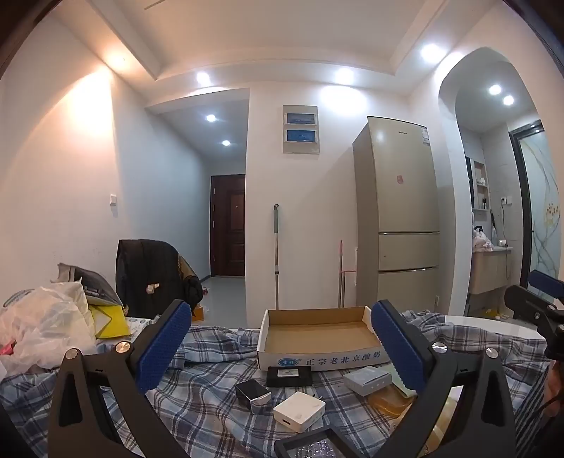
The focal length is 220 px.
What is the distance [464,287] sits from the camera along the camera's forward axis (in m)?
1.330

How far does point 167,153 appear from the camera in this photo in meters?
2.536

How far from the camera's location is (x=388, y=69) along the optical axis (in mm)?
1403

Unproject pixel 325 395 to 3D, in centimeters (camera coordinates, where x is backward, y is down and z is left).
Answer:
(-24.0, 22.1, -6.1)

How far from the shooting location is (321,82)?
1746mm

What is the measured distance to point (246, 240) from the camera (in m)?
1.781

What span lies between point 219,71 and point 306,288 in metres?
2.167

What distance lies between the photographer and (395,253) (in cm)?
127.3

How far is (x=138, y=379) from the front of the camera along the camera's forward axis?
0.053 meters

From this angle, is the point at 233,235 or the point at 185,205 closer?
the point at 185,205

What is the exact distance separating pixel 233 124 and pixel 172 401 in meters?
3.129

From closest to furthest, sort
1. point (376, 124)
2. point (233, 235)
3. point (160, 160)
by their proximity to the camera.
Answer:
point (376, 124)
point (160, 160)
point (233, 235)

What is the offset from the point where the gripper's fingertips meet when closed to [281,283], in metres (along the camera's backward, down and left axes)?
(-1.637, 0.345, 0.007)

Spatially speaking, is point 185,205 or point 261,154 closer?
point 261,154

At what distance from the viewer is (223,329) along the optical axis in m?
0.436

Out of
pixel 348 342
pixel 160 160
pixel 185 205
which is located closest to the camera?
pixel 348 342

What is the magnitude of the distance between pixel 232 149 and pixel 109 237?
9.138 ft

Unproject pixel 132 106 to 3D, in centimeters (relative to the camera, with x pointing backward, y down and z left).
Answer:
(-155.4, -138.7, 158.3)

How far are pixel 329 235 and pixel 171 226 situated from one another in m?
2.231

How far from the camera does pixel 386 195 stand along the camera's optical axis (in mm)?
1268

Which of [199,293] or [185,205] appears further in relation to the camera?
[185,205]

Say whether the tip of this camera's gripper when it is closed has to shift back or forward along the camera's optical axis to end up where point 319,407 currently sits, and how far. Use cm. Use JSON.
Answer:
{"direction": "forward", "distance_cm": 6.5}

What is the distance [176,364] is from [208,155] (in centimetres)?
431.6

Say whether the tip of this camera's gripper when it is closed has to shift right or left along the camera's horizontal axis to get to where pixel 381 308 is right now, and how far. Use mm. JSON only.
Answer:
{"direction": "right", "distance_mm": 49}

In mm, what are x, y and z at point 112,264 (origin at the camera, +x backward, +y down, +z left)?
(-1553, 249, 1572)

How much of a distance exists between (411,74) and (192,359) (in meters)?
2.479

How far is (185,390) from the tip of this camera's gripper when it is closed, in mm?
251
